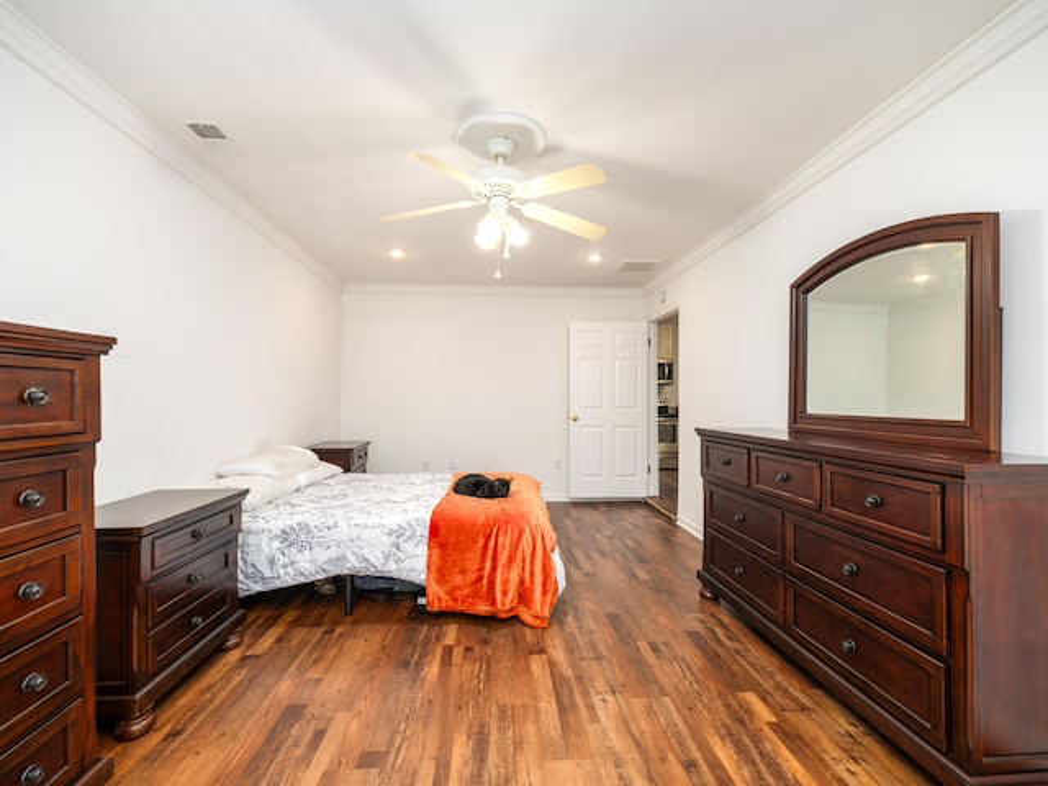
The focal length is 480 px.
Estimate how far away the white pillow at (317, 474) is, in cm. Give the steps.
Edges: (299, 485), (341, 468)
Physical size ~ 34.1 cm
Apparent size = sqrt((341 - 299)**2 + (485 - 468)**2) = 45 px
Distance from the camera = focal length * physical size / apparent size = 480 * 34.1 / 45 = 363.7 cm
